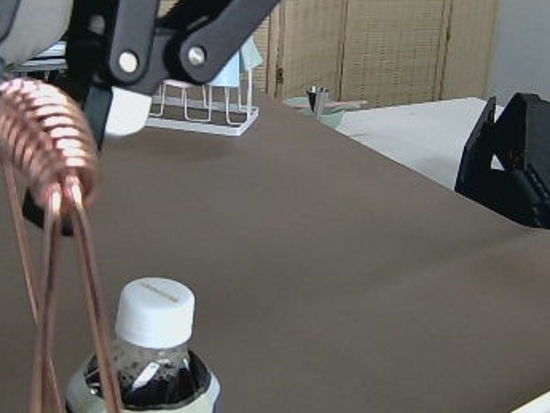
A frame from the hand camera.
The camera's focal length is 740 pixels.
Depth of the spot at (145,149) from the viewer? -> 3.6 ft.
Give me the range from the camera to the spot at (383,37). -> 7.9 ft.
Let me know the depth of the spot at (458,45). -> 8.5 ft.
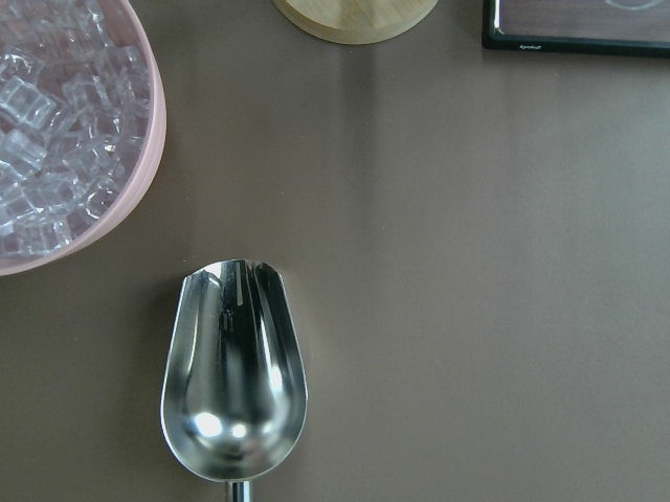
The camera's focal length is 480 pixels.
Depth of the spot at (182,201) from the viewer? -> 1.2 ft.
Give me the range from the camera to the spot at (104,63). -> 1.0 ft.
Let me know the depth of the spot at (411,170). -> 1.2 ft.
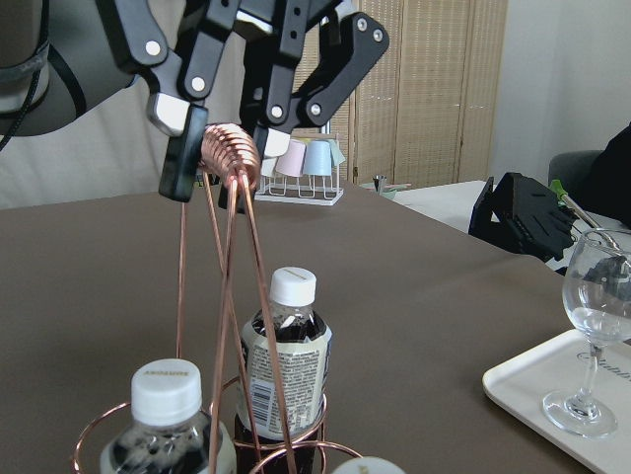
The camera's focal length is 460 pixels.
Depth of the spot at (222,145) from the viewer? -> 0.5 ft.
Give me the range from the camera to the spot at (210,304). -> 2.3 ft.
Let me know the depth of the spot at (464,51). -> 7.7 ft.
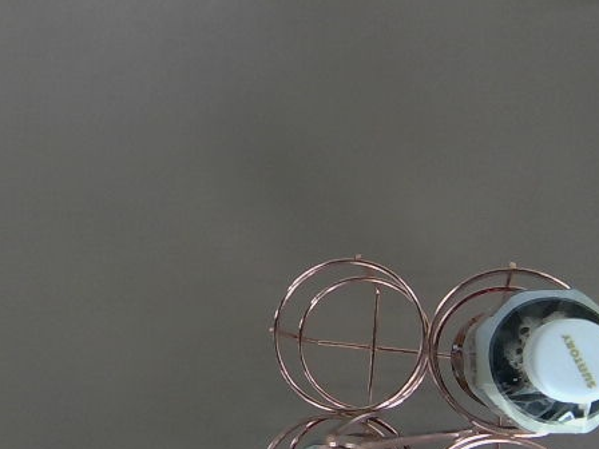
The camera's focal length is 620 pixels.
Depth of the spot at (272,11) from the viewer? -> 1.9 ft.
Give me the range from the camera to the spot at (106,162). -> 2.0 ft.
Let me know the depth of the spot at (336,70). -> 1.9 ft.
